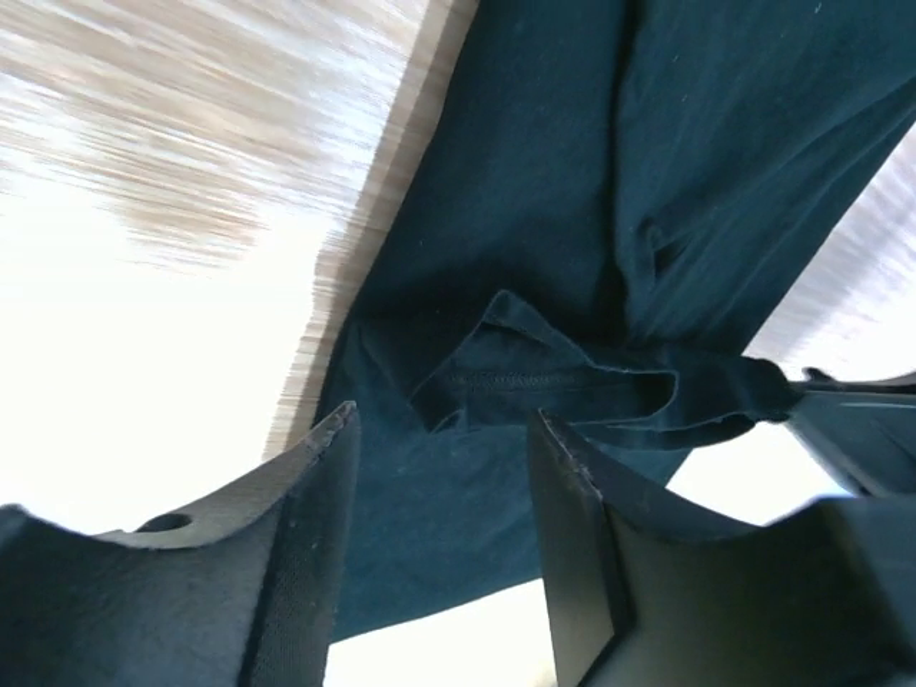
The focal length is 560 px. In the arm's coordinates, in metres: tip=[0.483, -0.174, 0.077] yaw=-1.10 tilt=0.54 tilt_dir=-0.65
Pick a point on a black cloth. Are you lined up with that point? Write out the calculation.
Black cloth: pixel (640, 165)
Where the gripper would land: (383, 332)
Error right in the picture ≈ 0.102 m
Error up in the picture ≈ 0.037 m
Picture right, in the arm's axes = (cos(yaw), sin(yaw)) = (cos(-1.10), sin(-1.10)) = (0.454, -0.891)
Picture up, in the arm's axes = (-sin(yaw), cos(yaw)) = (0.891, 0.454)
Move = error right × picture right + error up × picture up = 0.102 × (0.454, -0.891) + 0.037 × (0.891, 0.454) = (0.079, -0.074) m
New position = tip + move = (0.483, -0.174) + (0.079, -0.074) = (0.562, -0.248) m
Distance to move = √(0.079² + (-0.074)²) = 0.108 m
Lined up (within 0.02 m)? 0.108 ≥ 0.02, so no
